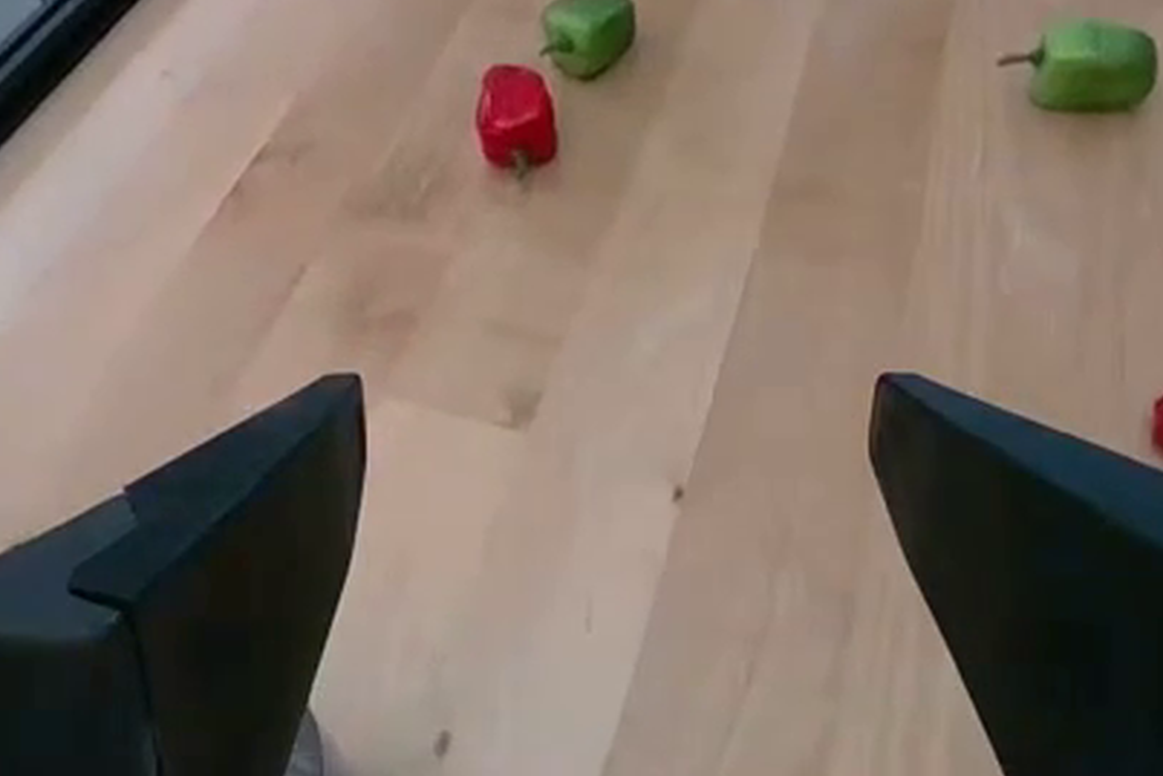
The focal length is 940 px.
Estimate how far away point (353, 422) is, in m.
0.100
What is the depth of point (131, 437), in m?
0.284
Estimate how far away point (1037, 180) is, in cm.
30.2
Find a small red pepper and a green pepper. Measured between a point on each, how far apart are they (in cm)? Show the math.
Small red pepper: at (518, 134), depth ≈ 32.1 cm
Green pepper: at (590, 18), depth ≈ 34.6 cm
Offset in the image plane ≈ 5.3 cm
Depth offset = 34.6 - 32.1 = 2.5 cm
Distance = √(offset in the image plane² + depth offset²) = √(5.3² + 2.5²) = 5.9 cm
